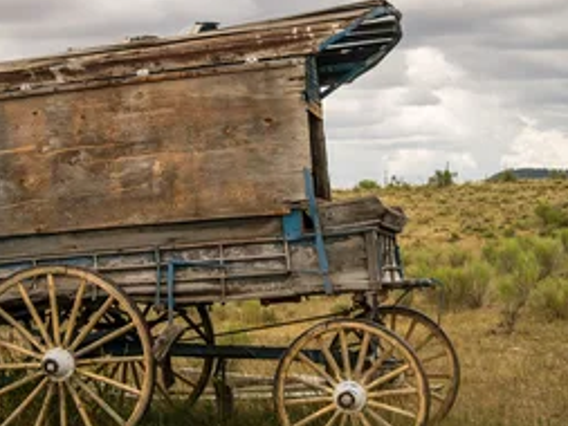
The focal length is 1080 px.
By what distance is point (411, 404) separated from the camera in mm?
10120

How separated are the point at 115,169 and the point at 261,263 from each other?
1.53 m

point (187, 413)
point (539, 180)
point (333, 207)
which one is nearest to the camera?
point (333, 207)

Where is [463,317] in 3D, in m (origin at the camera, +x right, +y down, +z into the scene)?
(2.91, 1.69, 17.96)

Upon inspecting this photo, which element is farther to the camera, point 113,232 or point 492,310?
point 492,310

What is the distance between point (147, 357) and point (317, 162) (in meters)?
2.50

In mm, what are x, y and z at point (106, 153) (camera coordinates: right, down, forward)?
(-1536, -514, 9294)

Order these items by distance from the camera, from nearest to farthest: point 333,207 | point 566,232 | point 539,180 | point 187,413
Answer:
point 333,207
point 187,413
point 566,232
point 539,180

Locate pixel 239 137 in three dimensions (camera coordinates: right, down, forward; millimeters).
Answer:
(-376, -627, 9005)

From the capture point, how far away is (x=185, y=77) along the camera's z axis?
9.12 meters

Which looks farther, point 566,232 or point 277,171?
point 566,232

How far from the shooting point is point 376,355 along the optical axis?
345 inches

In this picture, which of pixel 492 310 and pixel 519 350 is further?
pixel 492 310

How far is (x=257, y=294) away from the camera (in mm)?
8896

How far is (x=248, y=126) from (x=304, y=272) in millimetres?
1293

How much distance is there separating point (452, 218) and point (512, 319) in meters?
22.1

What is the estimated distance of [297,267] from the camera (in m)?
8.88

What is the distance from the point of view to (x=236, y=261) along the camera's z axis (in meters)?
9.00

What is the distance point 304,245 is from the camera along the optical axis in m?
8.90

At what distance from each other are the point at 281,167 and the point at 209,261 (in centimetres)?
99

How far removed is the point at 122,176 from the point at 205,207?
0.80 m

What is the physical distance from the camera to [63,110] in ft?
30.8

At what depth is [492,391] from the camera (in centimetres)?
1187
